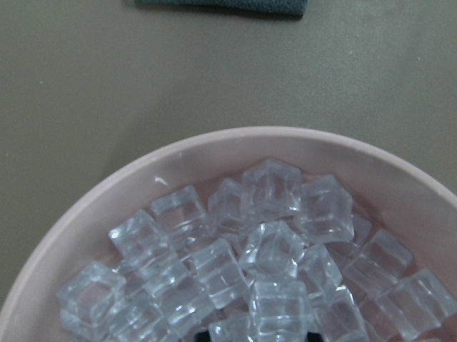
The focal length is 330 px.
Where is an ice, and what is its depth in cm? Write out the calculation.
Position in the image: (270, 199)
Endpoints: (244, 189), (299, 193)
Span in pixels = sqrt((299 - 244)^2 + (193 - 189)^2) = 55 px
Actual span: about 2.6 cm
Distance = focal length * actual span / span in pixels = 330 * 2.6 / 55 = 15.6 cm
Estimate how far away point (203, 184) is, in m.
0.159
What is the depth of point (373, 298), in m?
0.160
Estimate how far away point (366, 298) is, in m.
0.162
